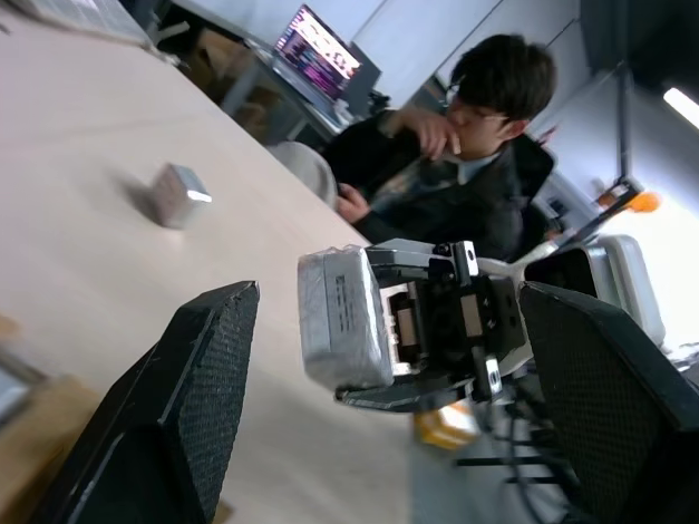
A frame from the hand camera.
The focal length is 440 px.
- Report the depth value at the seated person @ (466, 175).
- About 101.5 cm from the camera.
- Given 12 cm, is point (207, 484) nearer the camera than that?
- yes
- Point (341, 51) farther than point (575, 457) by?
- Point (341, 51) is farther by 153.4 cm.
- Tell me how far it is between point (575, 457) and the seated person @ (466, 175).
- Around 99.4 cm, point to point.
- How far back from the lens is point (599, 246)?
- Maybe 16.6 cm.
